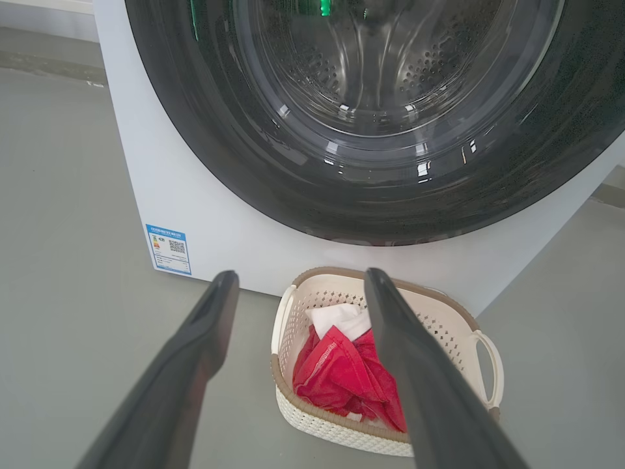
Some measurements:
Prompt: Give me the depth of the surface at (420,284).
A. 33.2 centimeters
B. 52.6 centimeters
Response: B

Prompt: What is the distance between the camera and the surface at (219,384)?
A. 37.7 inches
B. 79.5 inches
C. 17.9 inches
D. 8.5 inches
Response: C

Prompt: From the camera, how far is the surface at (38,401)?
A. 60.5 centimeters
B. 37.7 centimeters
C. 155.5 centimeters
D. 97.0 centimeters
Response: B

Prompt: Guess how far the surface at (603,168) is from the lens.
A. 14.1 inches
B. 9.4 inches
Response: A

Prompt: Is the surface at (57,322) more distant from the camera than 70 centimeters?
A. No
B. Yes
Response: A

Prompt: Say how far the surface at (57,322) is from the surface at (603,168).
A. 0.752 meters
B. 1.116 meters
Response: A

